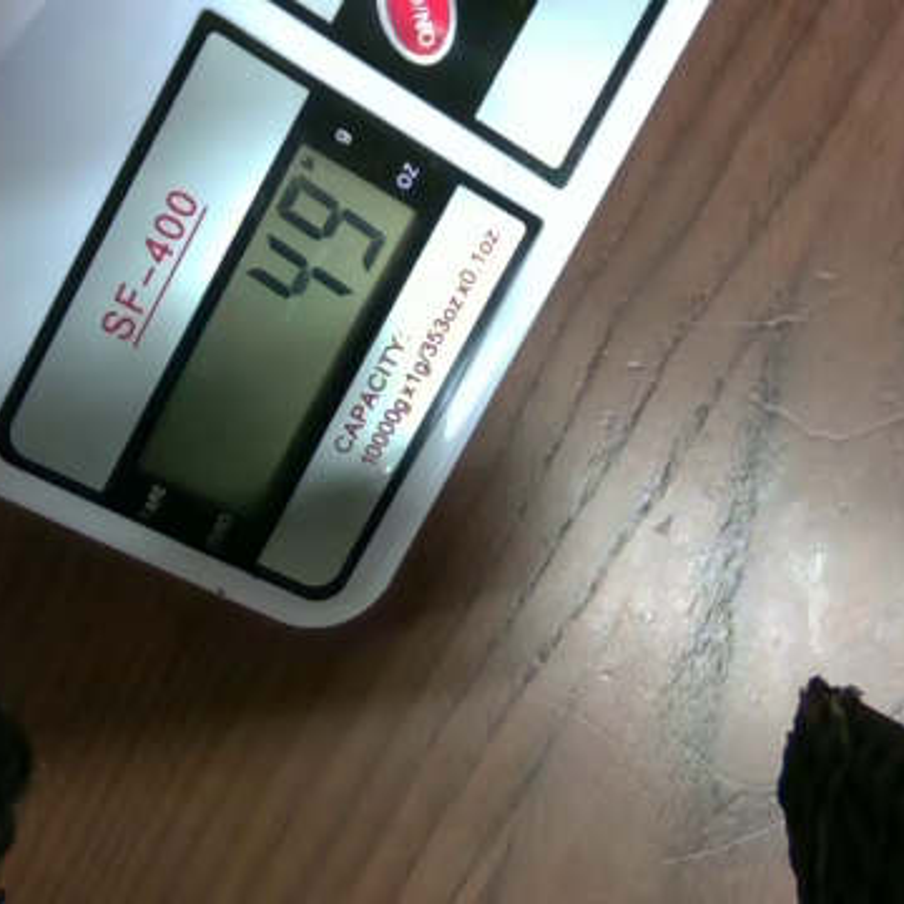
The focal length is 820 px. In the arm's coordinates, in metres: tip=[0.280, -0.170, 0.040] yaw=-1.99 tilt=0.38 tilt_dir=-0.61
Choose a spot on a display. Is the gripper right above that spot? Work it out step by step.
Display: at (332, 229)
Going straight down, the gripper lands at: (384, 614)
Gap right in the image ≈ -0.009 m
Gap up in the image ≈ 0.065 m
Image right, in the arm's axes = (cos(yaw), sin(yaw)) = (cos(-1.99), sin(-1.99)) = (-0.407, -0.913)
Image up, in the arm's axes = (-sin(yaw), cos(yaw)) = (0.913, -0.407)
Move = gap right * image right + gap up * image up = -0.009 * (-0.407, -0.913) + 0.065 * (0.913, -0.407) = (0.063, -0.018) m
Target = tip + move = (0.280, -0.170) + (0.063, -0.018) = (0.343, -0.188) m
Length of the move = sqrt(0.063^2 + (-0.018)^2) = 0.066 m
Lined up (within 0.02 m)? 0.066 >= 0.02, so no
